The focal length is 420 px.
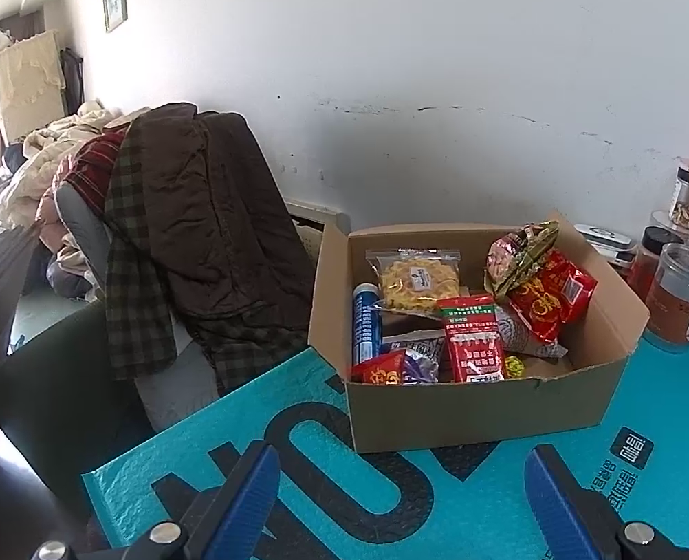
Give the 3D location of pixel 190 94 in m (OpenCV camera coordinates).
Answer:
(-0.537, -0.640, 1.283)

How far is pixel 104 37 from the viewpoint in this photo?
1642mm

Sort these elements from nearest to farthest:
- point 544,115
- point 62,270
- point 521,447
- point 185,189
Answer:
1. point 521,447
2. point 544,115
3. point 185,189
4. point 62,270

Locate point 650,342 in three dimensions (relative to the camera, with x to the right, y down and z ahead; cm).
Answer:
(36.3, 6.5, 40.3)

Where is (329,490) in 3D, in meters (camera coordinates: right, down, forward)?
(-0.015, 0.167, 0.308)

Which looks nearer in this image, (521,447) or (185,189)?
(521,447)

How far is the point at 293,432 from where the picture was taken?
1.187 feet

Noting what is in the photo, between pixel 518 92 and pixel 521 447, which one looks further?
pixel 518 92

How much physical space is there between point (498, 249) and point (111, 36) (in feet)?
6.99

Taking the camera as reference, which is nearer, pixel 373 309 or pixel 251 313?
pixel 373 309

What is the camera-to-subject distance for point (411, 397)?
29.2cm

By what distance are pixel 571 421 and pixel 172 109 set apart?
890 millimetres

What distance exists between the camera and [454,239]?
483mm

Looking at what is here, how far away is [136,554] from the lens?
0.200 feet

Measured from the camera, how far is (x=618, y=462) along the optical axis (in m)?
0.28

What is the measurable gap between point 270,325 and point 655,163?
79.4 centimetres

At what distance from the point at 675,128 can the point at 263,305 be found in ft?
2.74

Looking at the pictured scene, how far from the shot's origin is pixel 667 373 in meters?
0.36

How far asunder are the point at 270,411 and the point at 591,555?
0.36 m

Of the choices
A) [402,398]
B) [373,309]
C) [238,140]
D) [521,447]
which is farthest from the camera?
[238,140]

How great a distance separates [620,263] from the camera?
51.6 centimetres

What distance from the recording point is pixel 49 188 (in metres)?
1.33

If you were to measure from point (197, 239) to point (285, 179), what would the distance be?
402mm
